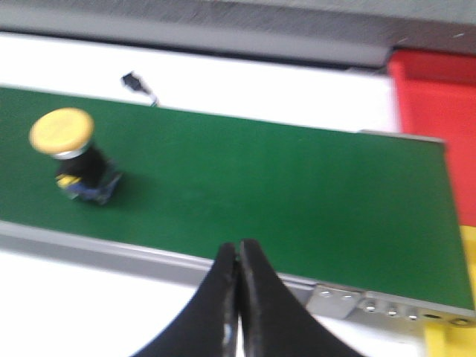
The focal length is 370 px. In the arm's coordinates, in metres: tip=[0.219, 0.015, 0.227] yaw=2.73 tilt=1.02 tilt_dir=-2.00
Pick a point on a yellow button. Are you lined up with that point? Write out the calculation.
Yellow button: pixel (74, 152)
Spot straight below the gripper: below the image
Offset right in the image ≈ -0.108 m
Offset up in the image ≈ 0.113 m
Image right, in the arm's axes = (cos(yaw), sin(yaw)) = (cos(2.73), sin(2.73)) = (-0.916, 0.400)
Image up, in the arm's axes = (-sin(yaw), cos(yaw)) = (-0.400, -0.916)
Move = offset right × image right + offset up × image up = -0.108 × (-0.916, 0.400) + 0.113 × (-0.400, -0.916) = (0.054, -0.147) m
Target = tip + move = (0.219, 0.015) + (0.054, -0.147) = (0.273, -0.132) m
Distance to move = √(0.054² + (-0.147)²) = 0.157 m
Lined up (within 0.02 m)? 0.157 ≥ 0.02, so no
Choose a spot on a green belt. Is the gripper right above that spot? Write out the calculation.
Green belt: pixel (298, 185)
Spot straight below the gripper: below the image
Offset right in the image ≈ 0.052 m
Offset up in the image ≈ 0.131 m
Image right, in the arm's axes = (cos(yaw), sin(yaw)) = (cos(2.73), sin(2.73)) = (-0.916, 0.400)
Image up, in the arm's axes = (-sin(yaw), cos(yaw)) = (-0.400, -0.916)
Move = offset right × image right + offset up × image up = 0.052 × (-0.916, 0.400) + 0.131 × (-0.400, -0.916) = (-0.100, -0.099) m
Target = tip + move = (0.219, 0.015) + (-0.100, -0.099) = (0.119, -0.084) m
Distance to move = √((-0.100)² + (-0.099)²) = 0.141 m
Lined up (within 0.02 m)? 0.141 ≥ 0.02, so no
